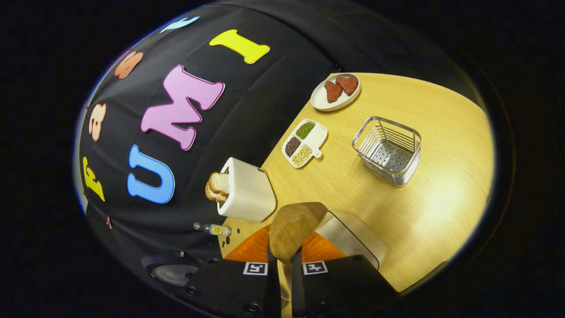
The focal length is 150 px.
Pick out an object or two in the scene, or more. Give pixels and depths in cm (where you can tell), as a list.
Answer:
- divided dish (304, 143): 43.4 cm
- wire basket (388, 150)
- wooden spoon (291, 229): 9.0 cm
- tabletop (442, 186)
- white toaster (249, 191): 37.6 cm
- plate (335, 90): 40.9 cm

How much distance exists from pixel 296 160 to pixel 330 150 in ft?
0.38

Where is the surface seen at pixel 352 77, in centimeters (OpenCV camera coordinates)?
(23.1, -32.3, 35.1)

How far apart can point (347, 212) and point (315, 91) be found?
1.619 ft

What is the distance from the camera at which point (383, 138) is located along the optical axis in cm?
23.9

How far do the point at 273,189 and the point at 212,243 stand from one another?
76.7 centimetres

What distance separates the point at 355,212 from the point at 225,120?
1.968 ft

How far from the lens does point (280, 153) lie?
0.54 metres

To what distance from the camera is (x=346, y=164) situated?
1.017 feet

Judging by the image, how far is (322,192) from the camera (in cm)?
33.1

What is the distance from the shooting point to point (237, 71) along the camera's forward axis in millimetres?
482

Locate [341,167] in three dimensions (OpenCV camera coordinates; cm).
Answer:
(14.0, 1.3, 31.7)

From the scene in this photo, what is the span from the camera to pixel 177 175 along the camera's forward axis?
0.52 m

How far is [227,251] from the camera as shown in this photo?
1.793ft

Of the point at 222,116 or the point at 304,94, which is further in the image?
the point at 304,94

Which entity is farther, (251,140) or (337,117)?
(251,140)

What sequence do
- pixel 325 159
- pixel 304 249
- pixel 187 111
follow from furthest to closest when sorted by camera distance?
pixel 187 111 > pixel 325 159 > pixel 304 249

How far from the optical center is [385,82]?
270 millimetres
